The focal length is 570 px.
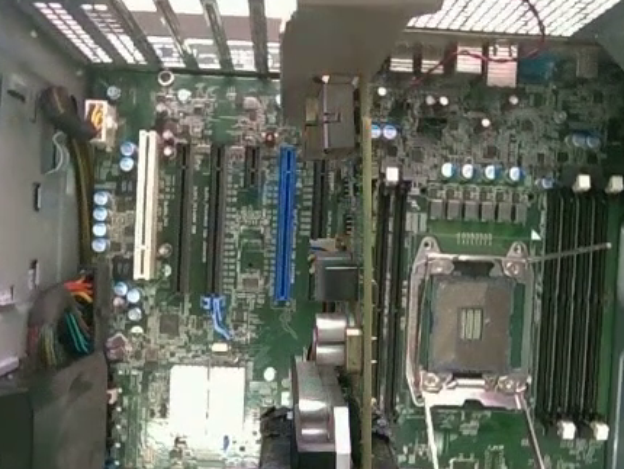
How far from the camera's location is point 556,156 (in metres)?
0.355

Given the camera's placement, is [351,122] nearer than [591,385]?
Yes

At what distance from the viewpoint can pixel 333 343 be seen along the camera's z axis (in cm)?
13.9

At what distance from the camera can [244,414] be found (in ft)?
1.107

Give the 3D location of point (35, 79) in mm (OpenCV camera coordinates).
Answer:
(-133, -75, 273)

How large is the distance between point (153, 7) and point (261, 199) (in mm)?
127

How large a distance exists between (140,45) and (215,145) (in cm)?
6.8

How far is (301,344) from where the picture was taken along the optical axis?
1.124 feet

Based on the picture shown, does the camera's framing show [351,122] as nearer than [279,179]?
Yes

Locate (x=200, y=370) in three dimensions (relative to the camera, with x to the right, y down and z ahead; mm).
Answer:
(-66, 81, 334)

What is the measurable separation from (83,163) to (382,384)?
0.219 metres

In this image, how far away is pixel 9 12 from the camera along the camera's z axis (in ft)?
0.807

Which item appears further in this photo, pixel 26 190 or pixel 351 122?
pixel 26 190

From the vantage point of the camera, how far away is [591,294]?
35.2 cm

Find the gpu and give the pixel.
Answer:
(363, 327)

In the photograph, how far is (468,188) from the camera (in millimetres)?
350

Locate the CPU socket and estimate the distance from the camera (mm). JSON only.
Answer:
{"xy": [470, 312], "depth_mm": 348}

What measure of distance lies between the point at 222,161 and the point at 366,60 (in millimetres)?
228

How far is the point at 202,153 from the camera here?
0.342 m
